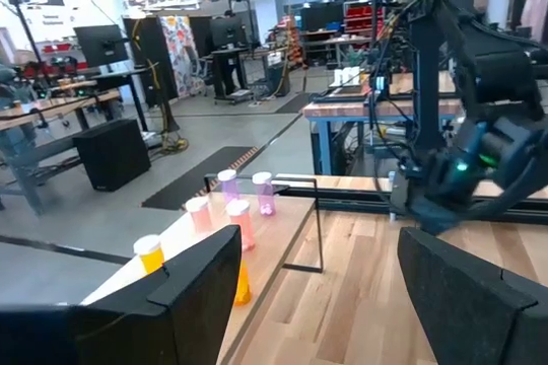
**Question:** If the pink bottle at 261,178 and the white cap at 148,243 traded places in a tray, with the white cap at 148,243 moving to where the pink bottle at 261,178 is, which way in the image would the white cap at 148,243 move, left or right?
**Answer:** right

**Question:** Turning the photo 90 degrees so its left edge becomes the bottom, would the pink bottle at 261,178 be above or below the gripper?
**Answer:** below

